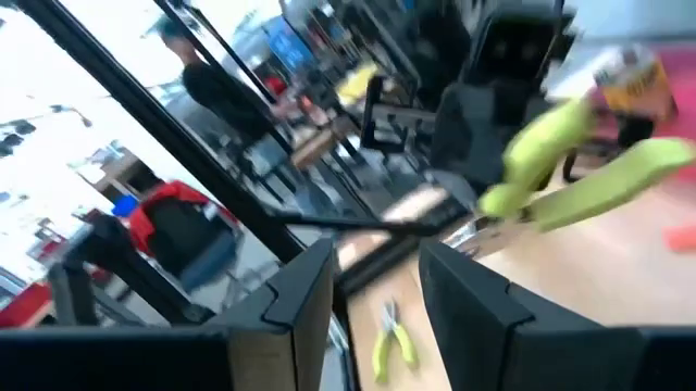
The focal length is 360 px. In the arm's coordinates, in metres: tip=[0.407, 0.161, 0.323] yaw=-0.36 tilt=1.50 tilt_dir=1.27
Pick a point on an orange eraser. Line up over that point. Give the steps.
Orange eraser: at (680, 237)
Spot straight below the gripper: below the image
Gap right in the image: about 0.182 m
Gap up in the image: about 0.230 m
Image right, in the arm's axes = (cos(yaw), sin(yaw)) = (cos(-0.36), sin(-0.36)) = (0.936, -0.352)
Image up, in the arm's axes = (-sin(yaw), cos(yaw)) = (0.352, 0.936)
Move = gap right * image right + gap up * image up = 0.182 * (0.936, -0.352) + 0.230 * (0.352, 0.936) = (0.251, 0.151) m
Goal = tip + move = (0.407, 0.161) + (0.251, 0.151) = (0.658, 0.312) m
Distance to move = sqrt(0.251^2 + 0.151^2) = 0.293 m
Lined up to begin with (within 0.02 m)? 0.293 >= 0.02, so no
